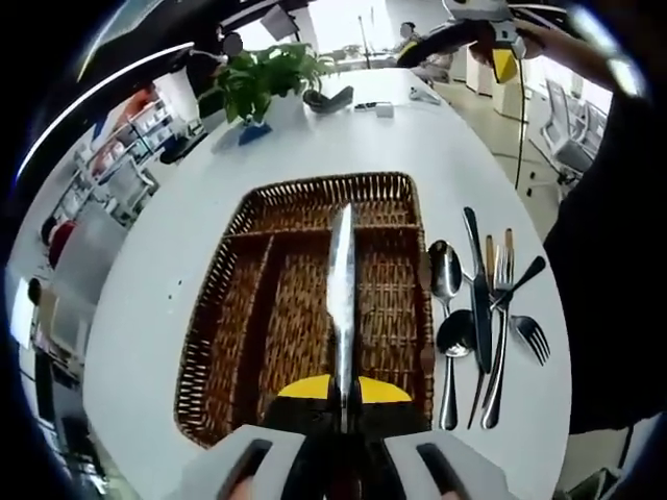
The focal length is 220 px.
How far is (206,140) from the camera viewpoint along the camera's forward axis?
0.838 metres

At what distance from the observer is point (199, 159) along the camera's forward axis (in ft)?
2.165

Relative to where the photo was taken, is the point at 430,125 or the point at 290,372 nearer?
the point at 290,372

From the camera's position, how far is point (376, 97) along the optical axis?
63.9 cm

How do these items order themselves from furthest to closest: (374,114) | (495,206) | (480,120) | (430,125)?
(480,120) → (374,114) → (430,125) → (495,206)

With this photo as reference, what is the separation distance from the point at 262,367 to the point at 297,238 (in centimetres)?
15.3

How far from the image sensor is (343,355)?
118 mm

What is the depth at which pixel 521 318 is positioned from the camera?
6.95 inches

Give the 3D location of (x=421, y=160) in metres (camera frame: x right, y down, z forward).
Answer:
(0.143, -0.201, 0.359)

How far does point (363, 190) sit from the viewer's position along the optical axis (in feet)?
0.975

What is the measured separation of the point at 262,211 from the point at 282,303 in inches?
7.00

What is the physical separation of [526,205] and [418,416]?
176.3 centimetres

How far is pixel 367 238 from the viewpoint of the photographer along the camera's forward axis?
0.241 meters

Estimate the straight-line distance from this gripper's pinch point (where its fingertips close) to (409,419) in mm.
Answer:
67

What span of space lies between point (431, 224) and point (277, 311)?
0.226 metres

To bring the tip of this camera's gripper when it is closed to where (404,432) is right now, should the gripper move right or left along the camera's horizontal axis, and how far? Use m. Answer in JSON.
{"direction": "right", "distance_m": 0.022}

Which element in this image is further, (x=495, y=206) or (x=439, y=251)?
(x=495, y=206)

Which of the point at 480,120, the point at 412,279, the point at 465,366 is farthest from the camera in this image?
the point at 480,120

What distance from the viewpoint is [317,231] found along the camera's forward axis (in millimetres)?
242

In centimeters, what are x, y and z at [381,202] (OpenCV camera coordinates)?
(5.3, -9.4, 30.4)

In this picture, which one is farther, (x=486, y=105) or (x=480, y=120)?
(x=486, y=105)

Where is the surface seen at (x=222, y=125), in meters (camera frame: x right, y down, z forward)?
(-0.724, -0.842, 0.941)

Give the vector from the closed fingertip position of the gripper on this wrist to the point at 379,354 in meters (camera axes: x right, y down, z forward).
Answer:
(0.036, 0.033, 0.075)

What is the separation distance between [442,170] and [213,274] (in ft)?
1.305

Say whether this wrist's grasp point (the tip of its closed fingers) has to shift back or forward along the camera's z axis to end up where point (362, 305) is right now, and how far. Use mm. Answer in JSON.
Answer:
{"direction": "forward", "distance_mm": 105}

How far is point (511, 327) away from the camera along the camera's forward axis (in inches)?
7.24

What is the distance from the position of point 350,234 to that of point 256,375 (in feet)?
0.564
